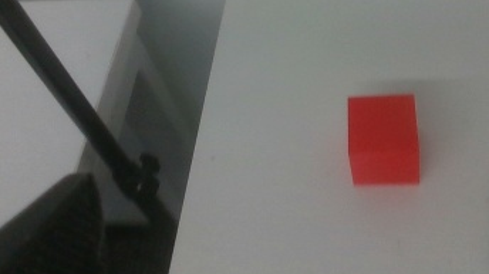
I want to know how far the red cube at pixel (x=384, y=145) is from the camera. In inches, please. 17.6 inches.
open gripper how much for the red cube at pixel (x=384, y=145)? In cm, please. 4.7 centimetres.
